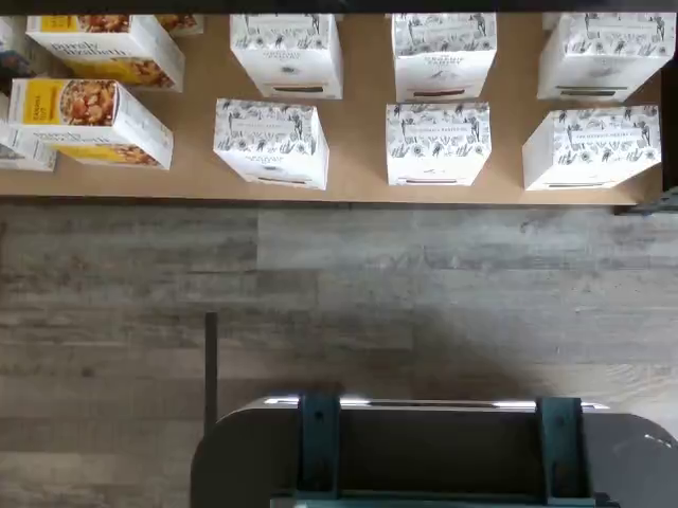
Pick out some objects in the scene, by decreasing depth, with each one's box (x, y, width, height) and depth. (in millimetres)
- yellow cereal box: [157, 14, 47, 23]; 951 mm
- white tea box: [542, 12, 19, 20]; 923 mm
- white tea box: [0, 93, 56, 78]; 888 mm
- yellow cereal box: [26, 15, 158, 76]; 832 mm
- white tea box: [230, 14, 113, 84]; 814 mm
- white tea box: [391, 13, 106, 90]; 791 mm
- white tea box: [214, 98, 114, 92]; 773 mm
- yellow cereal box: [8, 78, 165, 91]; 773 mm
- white tea box: [537, 13, 139, 89]; 772 mm
- white tea box: [386, 103, 106, 82]; 760 mm
- white tea box: [522, 105, 139, 85]; 742 mm

